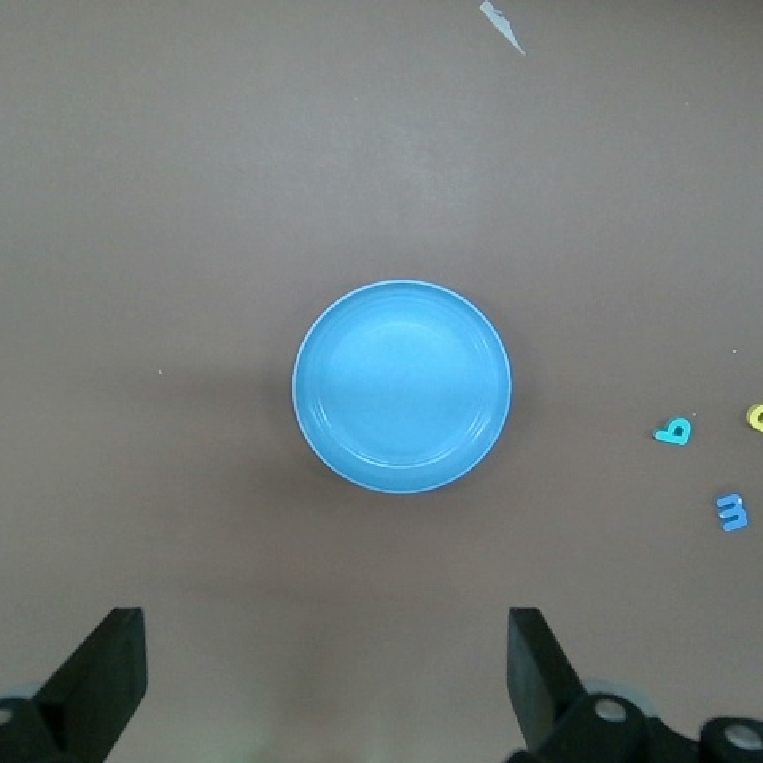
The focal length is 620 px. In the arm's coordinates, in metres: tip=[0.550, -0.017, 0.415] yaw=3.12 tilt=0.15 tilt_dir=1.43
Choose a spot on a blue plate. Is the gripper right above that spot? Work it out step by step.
Blue plate: pixel (402, 369)
Where the gripper would land: (363, 351)
Error right in the picture ≈ 0.035 m
Error up in the picture ≈ -0.018 m
Picture right, in the arm's axes = (cos(yaw), sin(yaw)) = (cos(3.12), sin(3.12)) = (-1.000, 0.022)
Picture up, in the arm's axes = (-sin(yaw), cos(yaw)) = (-0.022, -1.000)
Move = error right × picture right + error up × picture up = 0.035 × (-1.000, 0.022) + (-0.018) × (-0.022, -1.000) = (-0.035, 0.019) m
Target = tip + move = (0.550, -0.017) + (-0.035, 0.019) = (0.515, 0.002) m
Distance to move = √((-0.035)² + 0.019²) = 0.040 m
Lined up (within 0.02 m)? 0.040 ≥ 0.02, so no
